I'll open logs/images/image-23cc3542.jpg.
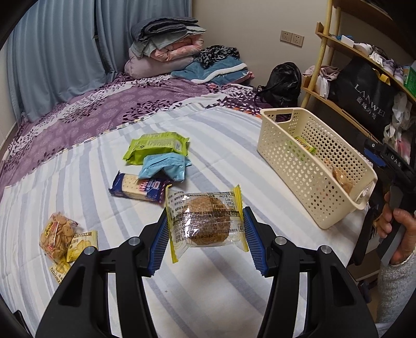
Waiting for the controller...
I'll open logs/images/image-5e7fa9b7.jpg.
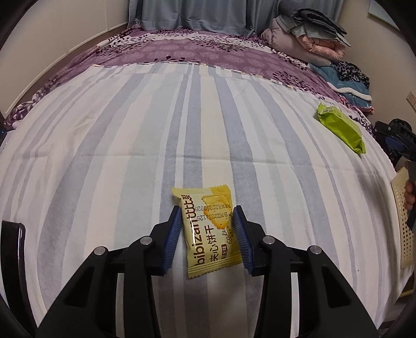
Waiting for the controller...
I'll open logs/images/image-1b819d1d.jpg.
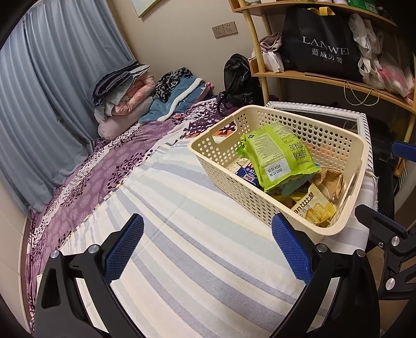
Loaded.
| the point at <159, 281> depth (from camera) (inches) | 8.9 |
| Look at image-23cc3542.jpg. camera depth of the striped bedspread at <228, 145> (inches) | 15.7 |
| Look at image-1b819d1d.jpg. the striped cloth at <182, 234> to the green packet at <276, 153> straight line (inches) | 8.7 |
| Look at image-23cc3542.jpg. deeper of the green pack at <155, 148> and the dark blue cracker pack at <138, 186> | green pack |
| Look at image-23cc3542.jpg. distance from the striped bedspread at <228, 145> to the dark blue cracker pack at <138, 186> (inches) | 9.4 |
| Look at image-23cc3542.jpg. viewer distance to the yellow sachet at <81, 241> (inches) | 7.6 |
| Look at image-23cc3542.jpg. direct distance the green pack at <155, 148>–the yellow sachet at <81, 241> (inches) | 9.6 |
